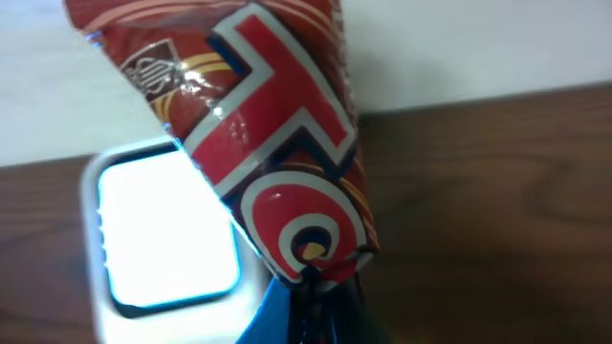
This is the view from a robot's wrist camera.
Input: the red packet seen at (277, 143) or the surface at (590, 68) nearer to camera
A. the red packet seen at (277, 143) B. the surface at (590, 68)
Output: A
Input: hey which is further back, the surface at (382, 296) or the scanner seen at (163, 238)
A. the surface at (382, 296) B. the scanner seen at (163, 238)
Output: A
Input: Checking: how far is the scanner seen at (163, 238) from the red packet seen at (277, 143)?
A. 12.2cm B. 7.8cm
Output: A
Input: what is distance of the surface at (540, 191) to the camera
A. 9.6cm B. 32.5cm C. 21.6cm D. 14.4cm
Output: C
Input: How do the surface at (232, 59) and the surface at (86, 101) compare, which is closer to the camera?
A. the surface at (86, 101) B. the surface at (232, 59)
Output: B
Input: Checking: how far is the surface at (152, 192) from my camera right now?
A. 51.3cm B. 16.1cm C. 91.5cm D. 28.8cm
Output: B
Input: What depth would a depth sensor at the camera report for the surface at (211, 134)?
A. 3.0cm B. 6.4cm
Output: B
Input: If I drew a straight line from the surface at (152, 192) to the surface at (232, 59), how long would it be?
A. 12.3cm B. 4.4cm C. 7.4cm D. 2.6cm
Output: A
